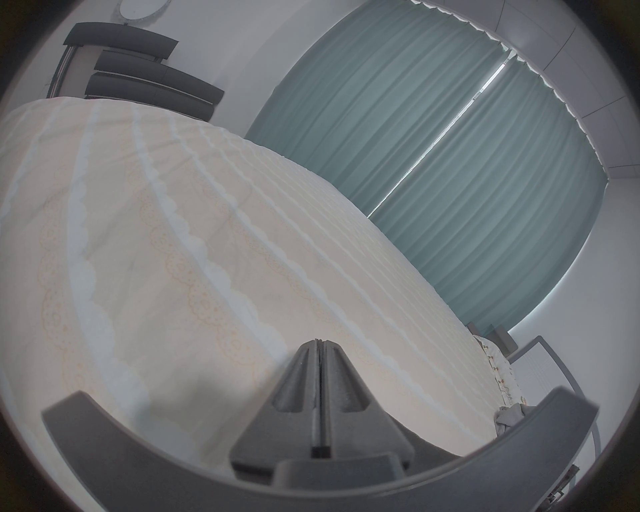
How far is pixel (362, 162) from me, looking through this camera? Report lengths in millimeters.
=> 1266 millimeters from the camera.
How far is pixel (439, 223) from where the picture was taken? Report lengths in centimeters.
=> 113.7 centimeters or so.
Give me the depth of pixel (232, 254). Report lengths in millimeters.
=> Looks like 130 millimeters.
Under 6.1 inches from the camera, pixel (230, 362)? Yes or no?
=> Yes
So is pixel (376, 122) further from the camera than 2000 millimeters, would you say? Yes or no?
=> No
